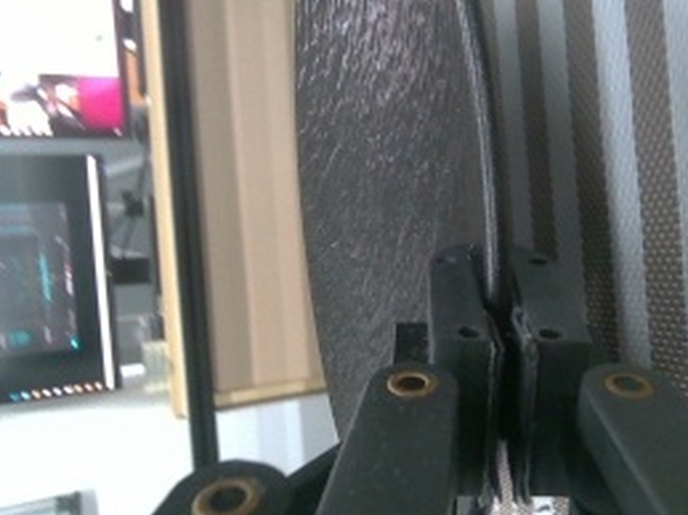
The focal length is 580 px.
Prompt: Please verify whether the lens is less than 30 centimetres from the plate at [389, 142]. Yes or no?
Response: yes

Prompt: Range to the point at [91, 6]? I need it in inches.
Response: 58.8 inches

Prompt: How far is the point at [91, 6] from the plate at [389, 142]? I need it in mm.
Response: 1561 millimetres

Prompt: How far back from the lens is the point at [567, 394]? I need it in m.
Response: 0.074 metres

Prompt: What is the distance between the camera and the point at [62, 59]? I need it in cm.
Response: 148.3 centimetres

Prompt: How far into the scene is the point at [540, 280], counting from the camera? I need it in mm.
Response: 91 millimetres

